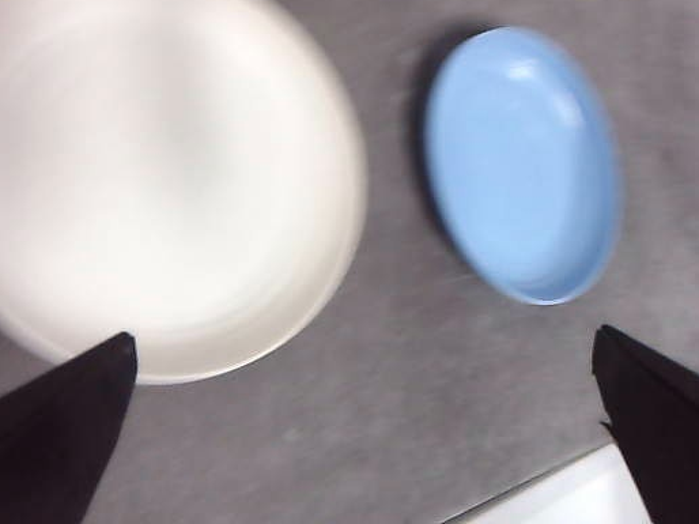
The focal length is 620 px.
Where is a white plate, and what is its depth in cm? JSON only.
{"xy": [142, 157], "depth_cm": 30.4}
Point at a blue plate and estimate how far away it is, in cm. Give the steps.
Location: (524, 162)
Endpoints: (490, 28), (550, 304)
Apparent size = sqrt((550 - 490)^2 + (304 - 28)^2) = 282 px
Physical size ≈ 19.8 cm
Distance = focal length * physical size / apparent size = 620 * 19.8 / 282 = 43.5 cm
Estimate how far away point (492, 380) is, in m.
0.42
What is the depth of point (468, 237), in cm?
41.6
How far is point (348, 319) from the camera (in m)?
0.36
